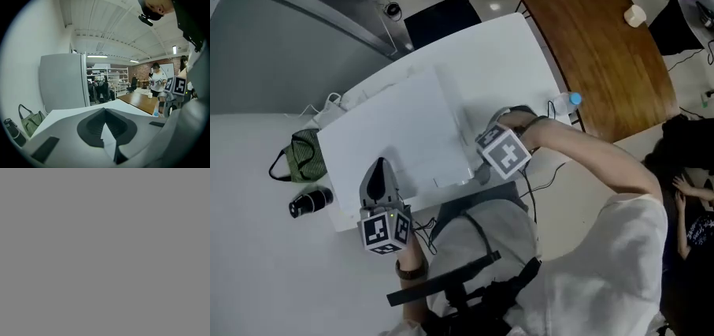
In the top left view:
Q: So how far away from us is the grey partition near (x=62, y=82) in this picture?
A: The grey partition near (x=62, y=82) sits about 47.1 cm away.
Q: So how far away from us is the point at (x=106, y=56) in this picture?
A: The point at (x=106, y=56) sits about 296.4 cm away.
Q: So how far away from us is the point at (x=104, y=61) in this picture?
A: The point at (x=104, y=61) sits about 410.0 cm away.
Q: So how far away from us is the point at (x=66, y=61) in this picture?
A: The point at (x=66, y=61) sits about 47.5 cm away.
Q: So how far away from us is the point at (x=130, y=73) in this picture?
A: The point at (x=130, y=73) sits about 526.9 cm away.
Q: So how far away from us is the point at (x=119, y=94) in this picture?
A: The point at (x=119, y=94) sits about 340.2 cm away.
